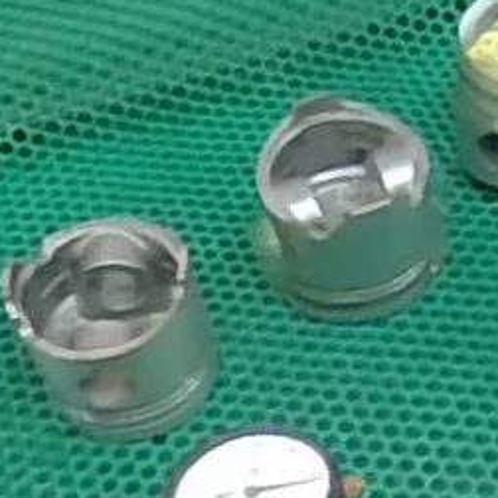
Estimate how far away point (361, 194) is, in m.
0.656
